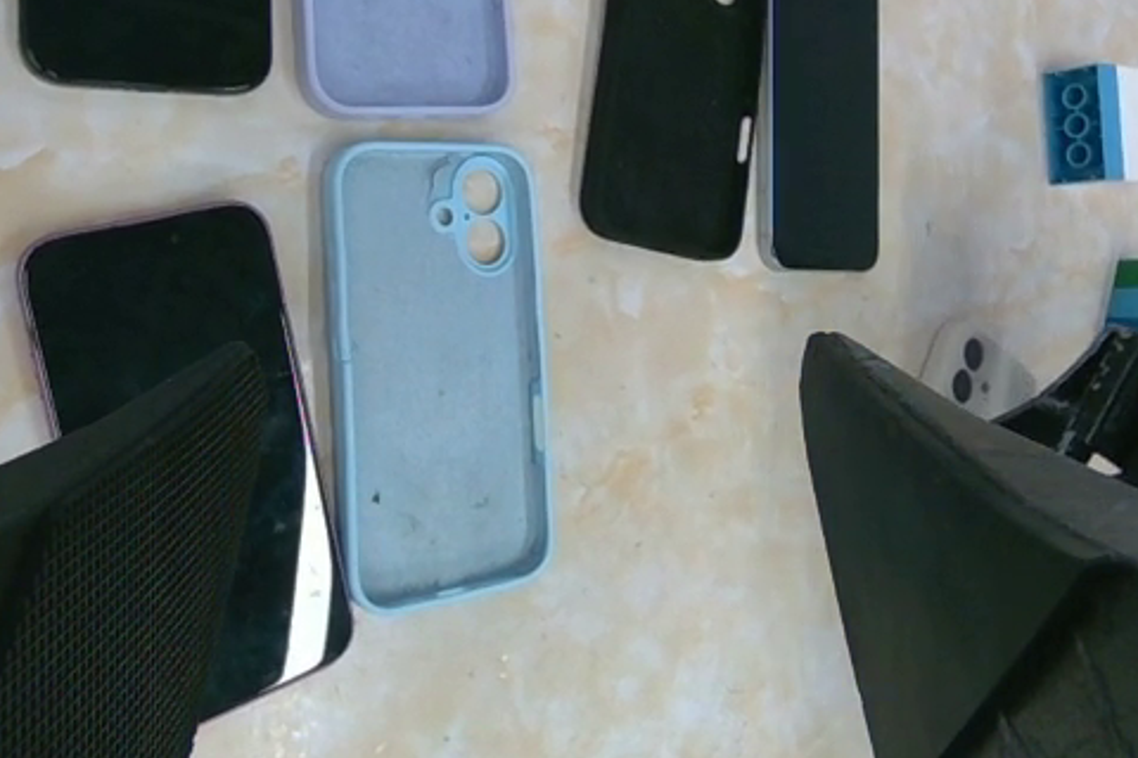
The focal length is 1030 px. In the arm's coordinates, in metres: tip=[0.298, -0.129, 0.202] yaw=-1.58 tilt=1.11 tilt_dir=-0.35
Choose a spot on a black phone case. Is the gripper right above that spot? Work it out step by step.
Black phone case: at (683, 43)
Going straight down, the gripper lands at: (183, 361)
Offset right in the image ≈ 0.190 m
Offset up in the image ≈ 0.129 m
Image right, in the arm's axes = (cos(yaw), sin(yaw)) = (cos(-1.58), sin(-1.58)) = (-0.009, -1.000)
Image up, in the arm's axes = (-sin(yaw), cos(yaw)) = (1.000, -0.009)
Move = offset right × image right + offset up × image up = 0.190 × (-0.009, -1.000) + 0.129 × (1.000, -0.009) = (0.127, -0.191) m
New position = tip + move = (0.298, -0.129) + (0.127, -0.191) = (0.425, -0.320) m
Length of the move = √(0.127² + (-0.191)²) = 0.229 m
Lined up (within 0.02 m)? 0.229 ≥ 0.02, so no
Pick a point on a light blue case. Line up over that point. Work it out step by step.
Light blue case: at (439, 339)
Going straight down, the gripper lands at: (183, 361)
Offset right in the image ≈ 0.084 m
Offset up in the image ≈ 0.008 m
Image right, in the arm's axes = (cos(yaw), sin(yaw)) = (cos(-1.58), sin(-1.58)) = (-0.009, -1.000)
Image up, in the arm's axes = (-sin(yaw), cos(yaw)) = (1.000, -0.009)
Move = offset right × image right + offset up × image up = 0.084 × (-0.009, -1.000) + 0.008 × (1.000, -0.009) = (0.007, -0.084) m
New position = tip + move = (0.298, -0.129) + (0.007, -0.084) = (0.305, -0.213) m
Length of the move = √(0.007² + (-0.084)²) = 0.084 m
Lined up before the move (within 0.02 m)? 0.084 ≥ 0.02, so no
